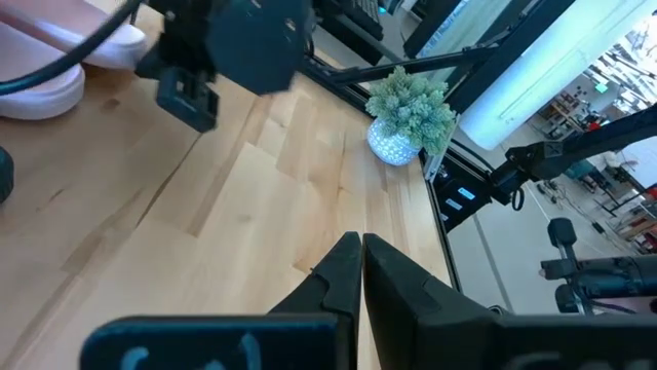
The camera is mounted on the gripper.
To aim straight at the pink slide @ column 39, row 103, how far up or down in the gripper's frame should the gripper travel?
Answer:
33 mm up in the tool frame.
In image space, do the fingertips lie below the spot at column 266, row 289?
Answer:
No.
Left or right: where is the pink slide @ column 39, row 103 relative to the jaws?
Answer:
My answer: left.
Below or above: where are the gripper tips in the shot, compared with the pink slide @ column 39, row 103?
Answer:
In the shot, the gripper tips are below the pink slide @ column 39, row 103.
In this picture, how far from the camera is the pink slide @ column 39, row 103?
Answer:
242 mm from the camera.
